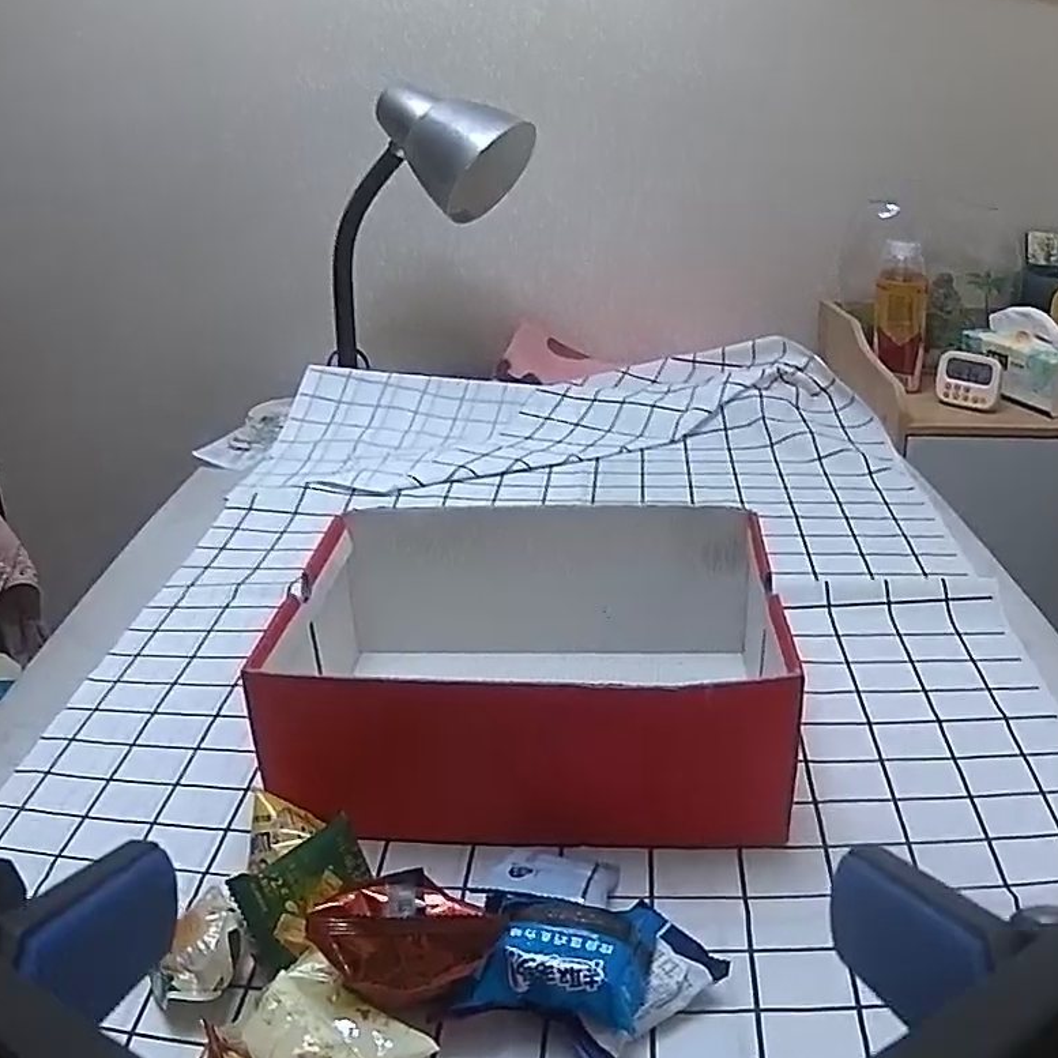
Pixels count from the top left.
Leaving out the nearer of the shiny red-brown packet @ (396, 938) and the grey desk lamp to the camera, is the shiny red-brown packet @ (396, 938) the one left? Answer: No
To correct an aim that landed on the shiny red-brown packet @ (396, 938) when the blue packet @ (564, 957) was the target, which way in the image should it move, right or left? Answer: Right
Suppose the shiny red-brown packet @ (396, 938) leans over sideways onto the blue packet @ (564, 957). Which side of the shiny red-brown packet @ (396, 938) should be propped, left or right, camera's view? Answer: Right
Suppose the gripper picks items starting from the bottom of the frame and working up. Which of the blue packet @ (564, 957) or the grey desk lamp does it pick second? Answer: The grey desk lamp
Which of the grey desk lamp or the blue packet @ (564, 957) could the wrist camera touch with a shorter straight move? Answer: The blue packet
